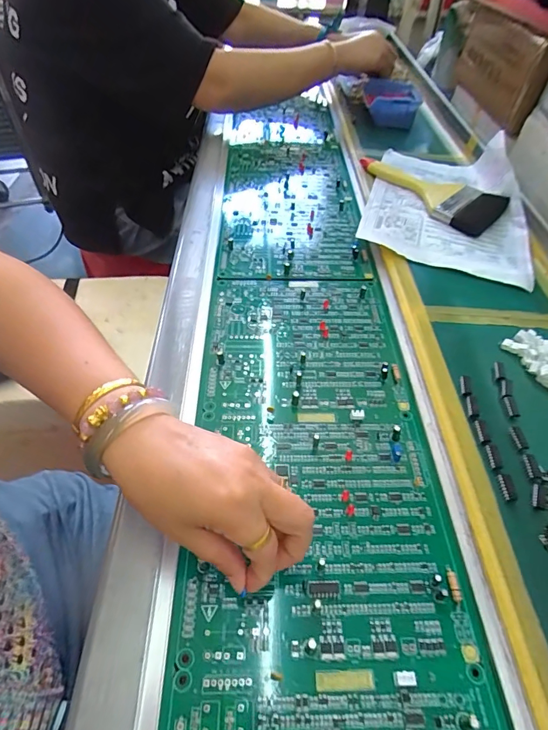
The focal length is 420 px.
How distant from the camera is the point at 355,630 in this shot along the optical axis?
255 millimetres

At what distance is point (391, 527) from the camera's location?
0.971 ft

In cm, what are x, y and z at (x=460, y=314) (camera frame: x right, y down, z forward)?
(18.9, -5.2, 42.2)

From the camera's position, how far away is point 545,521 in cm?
28.7

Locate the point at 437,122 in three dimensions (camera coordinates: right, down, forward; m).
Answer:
(0.276, -0.408, 0.700)

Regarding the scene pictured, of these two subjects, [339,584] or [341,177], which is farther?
[341,177]

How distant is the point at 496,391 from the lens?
36.2cm

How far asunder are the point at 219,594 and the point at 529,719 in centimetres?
18.4

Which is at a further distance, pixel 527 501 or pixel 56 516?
pixel 56 516

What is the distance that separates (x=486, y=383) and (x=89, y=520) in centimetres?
41.1

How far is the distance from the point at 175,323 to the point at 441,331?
0.26m

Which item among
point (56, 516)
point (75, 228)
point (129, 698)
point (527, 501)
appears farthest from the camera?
point (75, 228)

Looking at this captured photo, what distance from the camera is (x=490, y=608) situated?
25.9 cm

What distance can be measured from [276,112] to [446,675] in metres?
0.90

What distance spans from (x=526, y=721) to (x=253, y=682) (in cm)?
15.0

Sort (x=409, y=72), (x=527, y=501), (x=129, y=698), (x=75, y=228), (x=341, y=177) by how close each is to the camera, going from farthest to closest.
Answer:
1. (x=75, y=228)
2. (x=409, y=72)
3. (x=341, y=177)
4. (x=527, y=501)
5. (x=129, y=698)

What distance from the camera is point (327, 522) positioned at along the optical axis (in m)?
0.30

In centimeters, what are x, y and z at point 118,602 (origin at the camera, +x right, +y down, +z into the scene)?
(-9.5, 14.5, 25.4)

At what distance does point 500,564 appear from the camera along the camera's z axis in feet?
0.89

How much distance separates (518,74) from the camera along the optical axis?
0.64m

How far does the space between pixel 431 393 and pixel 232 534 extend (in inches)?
8.74

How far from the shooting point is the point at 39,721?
0.24 meters
